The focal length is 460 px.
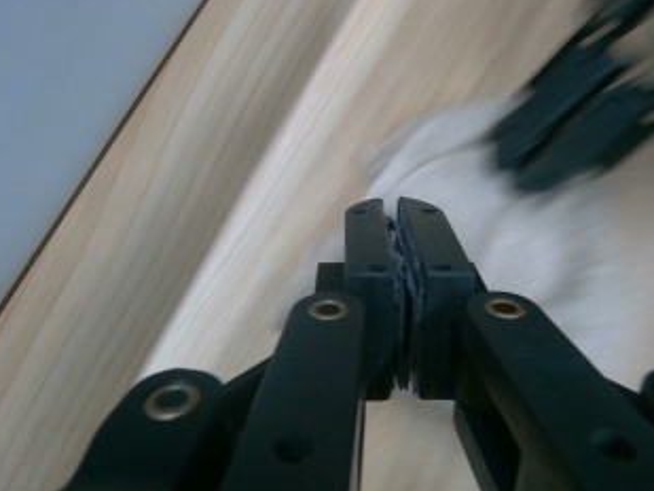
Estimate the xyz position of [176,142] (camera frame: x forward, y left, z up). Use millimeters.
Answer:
(151, 48, 33)

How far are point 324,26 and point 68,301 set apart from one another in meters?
0.122

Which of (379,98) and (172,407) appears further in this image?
(379,98)

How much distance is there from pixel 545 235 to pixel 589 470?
0.107m

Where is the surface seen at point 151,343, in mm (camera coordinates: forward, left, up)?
(138, 51, -29)

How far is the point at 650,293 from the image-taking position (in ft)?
0.461

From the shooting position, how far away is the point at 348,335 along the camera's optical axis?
0.234 feet

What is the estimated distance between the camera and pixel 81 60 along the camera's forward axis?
0.150 metres

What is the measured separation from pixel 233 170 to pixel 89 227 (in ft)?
0.153

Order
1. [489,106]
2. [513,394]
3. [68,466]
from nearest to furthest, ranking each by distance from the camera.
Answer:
[513,394]
[68,466]
[489,106]

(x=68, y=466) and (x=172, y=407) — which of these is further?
(x=68, y=466)

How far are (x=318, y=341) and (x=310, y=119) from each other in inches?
3.96

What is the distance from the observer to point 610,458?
51mm

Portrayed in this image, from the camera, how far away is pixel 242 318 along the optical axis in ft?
0.457

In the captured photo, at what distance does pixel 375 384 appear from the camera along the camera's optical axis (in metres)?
0.084

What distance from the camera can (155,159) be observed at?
0.150 m

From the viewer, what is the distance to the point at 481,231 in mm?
130

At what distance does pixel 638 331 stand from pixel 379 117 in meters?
0.108

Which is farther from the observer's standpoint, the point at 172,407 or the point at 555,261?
the point at 555,261

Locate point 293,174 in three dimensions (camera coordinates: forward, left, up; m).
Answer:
(0.149, 0.011, 0.023)

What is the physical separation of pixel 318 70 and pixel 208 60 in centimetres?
3.7

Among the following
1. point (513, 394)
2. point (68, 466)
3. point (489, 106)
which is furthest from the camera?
point (489, 106)

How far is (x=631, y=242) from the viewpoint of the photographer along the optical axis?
144 millimetres
